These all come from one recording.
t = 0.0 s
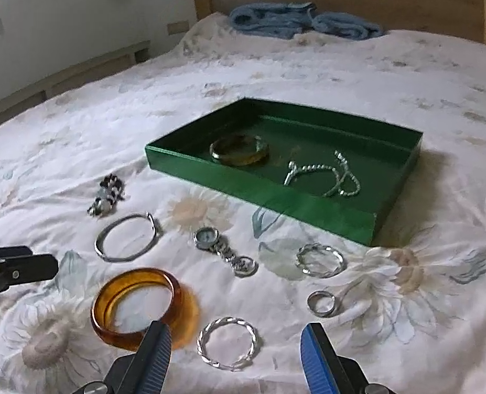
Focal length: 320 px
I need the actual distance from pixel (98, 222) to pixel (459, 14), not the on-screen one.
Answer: Around 193.2 centimetres.
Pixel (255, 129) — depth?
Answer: Around 49.0 centimetres.
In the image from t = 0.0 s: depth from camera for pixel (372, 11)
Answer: Around 145.7 centimetres.
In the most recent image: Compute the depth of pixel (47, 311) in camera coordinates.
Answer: Around 22.9 centimetres.
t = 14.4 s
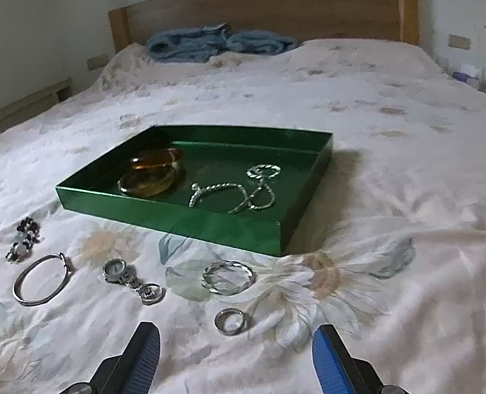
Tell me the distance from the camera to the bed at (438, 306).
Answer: Around 18.5 centimetres.
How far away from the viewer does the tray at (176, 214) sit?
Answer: Around 28.9 centimetres.
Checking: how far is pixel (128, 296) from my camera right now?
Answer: Around 23.4 centimetres.
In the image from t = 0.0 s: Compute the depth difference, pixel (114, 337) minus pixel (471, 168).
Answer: Around -14.6 centimetres.
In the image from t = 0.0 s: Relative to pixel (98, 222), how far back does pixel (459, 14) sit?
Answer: Around 92.7 centimetres.
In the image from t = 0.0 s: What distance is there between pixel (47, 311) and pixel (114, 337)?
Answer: Around 8.6 centimetres.
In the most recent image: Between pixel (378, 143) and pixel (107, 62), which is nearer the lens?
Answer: Pixel (378, 143).
